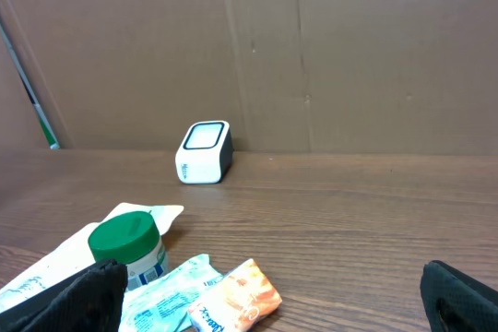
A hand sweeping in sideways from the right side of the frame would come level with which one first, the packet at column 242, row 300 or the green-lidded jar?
the packet

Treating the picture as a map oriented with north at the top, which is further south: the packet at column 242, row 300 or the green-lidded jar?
the packet

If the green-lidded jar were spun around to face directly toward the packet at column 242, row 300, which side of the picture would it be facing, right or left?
right

